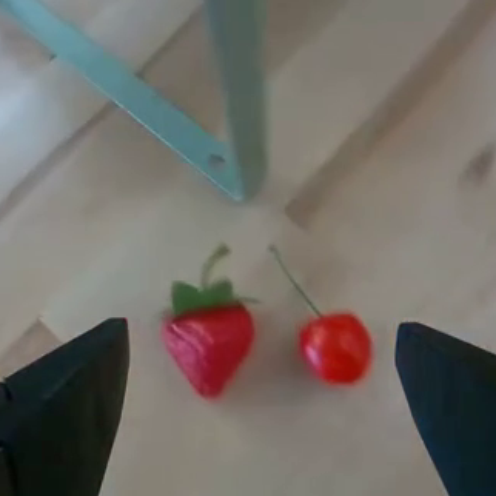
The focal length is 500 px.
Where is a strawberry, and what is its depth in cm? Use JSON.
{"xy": [208, 327], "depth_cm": 16.1}
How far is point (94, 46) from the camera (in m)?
0.231
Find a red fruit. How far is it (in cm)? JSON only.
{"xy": [335, 341], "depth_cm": 16.5}
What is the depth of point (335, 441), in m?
0.173
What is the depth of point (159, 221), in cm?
20.2
